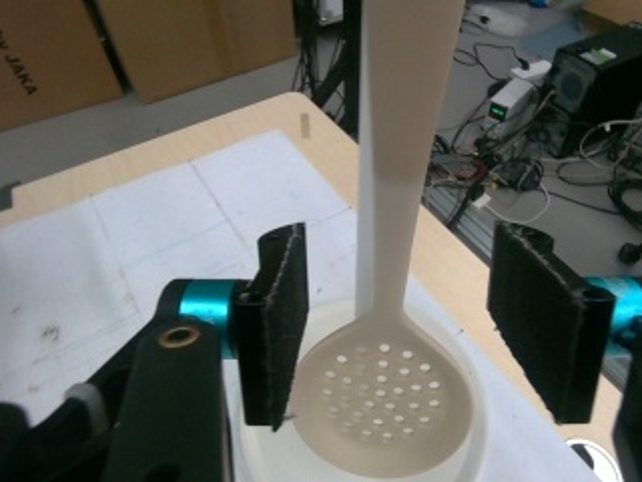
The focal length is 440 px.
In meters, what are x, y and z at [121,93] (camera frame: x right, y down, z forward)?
(-0.820, -0.610, 1.863)

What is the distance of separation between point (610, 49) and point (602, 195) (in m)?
0.46

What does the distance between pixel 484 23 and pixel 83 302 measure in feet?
7.64

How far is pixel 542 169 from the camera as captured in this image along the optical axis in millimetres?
1459

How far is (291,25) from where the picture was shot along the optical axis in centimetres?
192.3

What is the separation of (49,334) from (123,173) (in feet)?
0.81

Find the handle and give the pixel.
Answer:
(402, 151)

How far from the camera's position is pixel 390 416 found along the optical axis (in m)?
0.23

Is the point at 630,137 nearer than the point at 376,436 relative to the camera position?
No

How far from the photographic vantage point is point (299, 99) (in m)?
0.71

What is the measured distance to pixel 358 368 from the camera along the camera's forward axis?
8.66 inches

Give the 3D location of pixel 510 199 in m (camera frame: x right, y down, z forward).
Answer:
(0.634, -0.137, 1.410)

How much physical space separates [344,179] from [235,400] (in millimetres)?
302

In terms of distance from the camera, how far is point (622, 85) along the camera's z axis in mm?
1309

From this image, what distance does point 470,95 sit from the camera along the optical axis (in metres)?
1.81

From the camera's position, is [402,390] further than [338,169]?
No

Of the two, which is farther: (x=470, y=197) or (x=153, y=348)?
(x=470, y=197)

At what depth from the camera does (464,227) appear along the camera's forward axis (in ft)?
4.43
